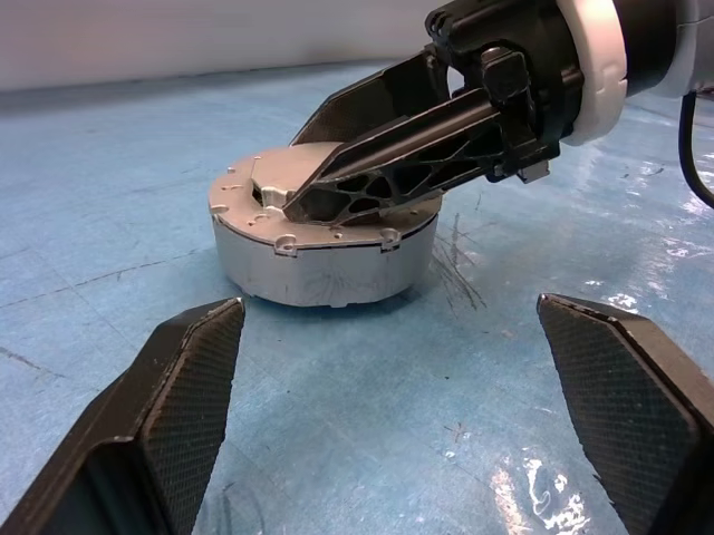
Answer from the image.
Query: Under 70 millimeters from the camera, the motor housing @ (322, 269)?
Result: no
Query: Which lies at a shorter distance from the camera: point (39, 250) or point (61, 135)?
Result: point (39, 250)
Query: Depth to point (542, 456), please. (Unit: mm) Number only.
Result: 136
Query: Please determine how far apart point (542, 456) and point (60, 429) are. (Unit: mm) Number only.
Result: 153
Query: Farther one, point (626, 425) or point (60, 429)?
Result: point (60, 429)
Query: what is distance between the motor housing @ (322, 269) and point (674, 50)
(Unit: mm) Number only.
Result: 135
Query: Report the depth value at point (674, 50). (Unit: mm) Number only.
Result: 137
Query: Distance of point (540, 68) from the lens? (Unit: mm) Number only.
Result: 128
